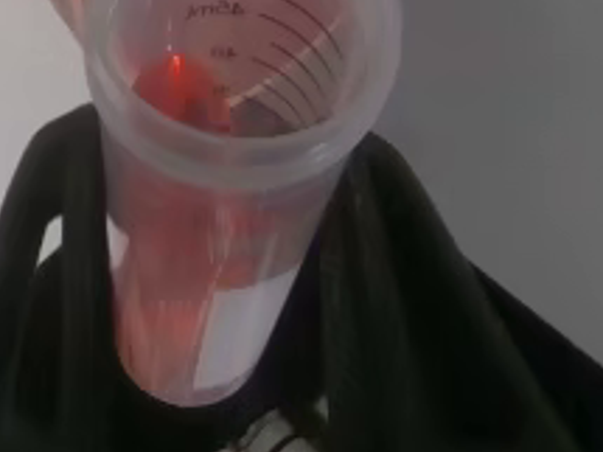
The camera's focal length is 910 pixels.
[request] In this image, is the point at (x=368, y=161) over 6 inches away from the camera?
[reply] No.
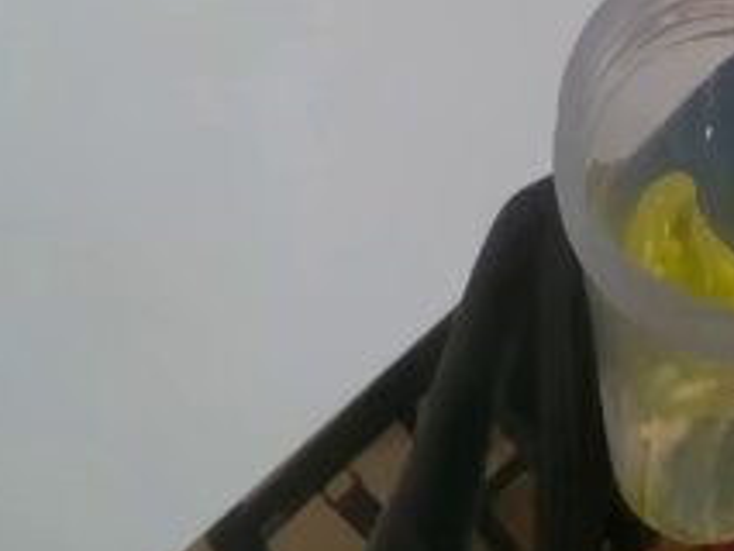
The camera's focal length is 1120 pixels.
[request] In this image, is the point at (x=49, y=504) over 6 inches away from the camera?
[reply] Yes.
